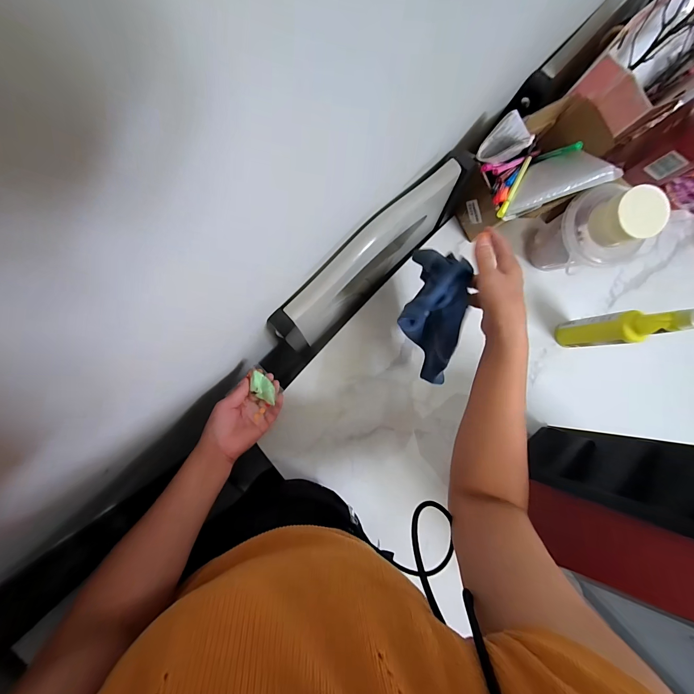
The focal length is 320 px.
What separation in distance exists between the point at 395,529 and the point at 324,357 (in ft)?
0.974

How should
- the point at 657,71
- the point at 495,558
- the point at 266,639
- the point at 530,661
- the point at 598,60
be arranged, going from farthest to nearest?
1. the point at 657,71
2. the point at 598,60
3. the point at 495,558
4. the point at 266,639
5. the point at 530,661

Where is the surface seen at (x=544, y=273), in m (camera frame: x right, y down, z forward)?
(0.409, -0.153, 0.657)

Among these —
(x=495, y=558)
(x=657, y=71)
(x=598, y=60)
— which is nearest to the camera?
(x=495, y=558)

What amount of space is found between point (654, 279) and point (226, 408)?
85.3cm

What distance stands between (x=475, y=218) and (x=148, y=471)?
0.817 m

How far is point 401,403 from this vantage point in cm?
57.3

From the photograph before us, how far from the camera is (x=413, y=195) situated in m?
0.435

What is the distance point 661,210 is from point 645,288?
0.304 meters

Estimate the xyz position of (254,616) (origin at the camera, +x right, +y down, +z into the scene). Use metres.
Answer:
(-0.066, 0.194, 0.228)

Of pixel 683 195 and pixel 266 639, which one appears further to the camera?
pixel 683 195

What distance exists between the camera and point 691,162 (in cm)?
41.4

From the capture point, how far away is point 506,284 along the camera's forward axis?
1.164 ft

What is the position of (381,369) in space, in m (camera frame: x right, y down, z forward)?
(0.063, 0.042, 0.579)

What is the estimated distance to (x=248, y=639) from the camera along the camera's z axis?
0.212 metres

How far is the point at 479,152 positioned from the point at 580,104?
19.5 centimetres

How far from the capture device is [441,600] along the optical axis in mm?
319

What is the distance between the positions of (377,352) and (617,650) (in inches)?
17.15

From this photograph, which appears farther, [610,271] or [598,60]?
[610,271]

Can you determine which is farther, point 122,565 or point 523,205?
point 523,205

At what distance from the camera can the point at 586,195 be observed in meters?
0.478

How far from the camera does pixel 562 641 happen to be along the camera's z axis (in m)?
0.185

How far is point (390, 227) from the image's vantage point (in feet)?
1.446
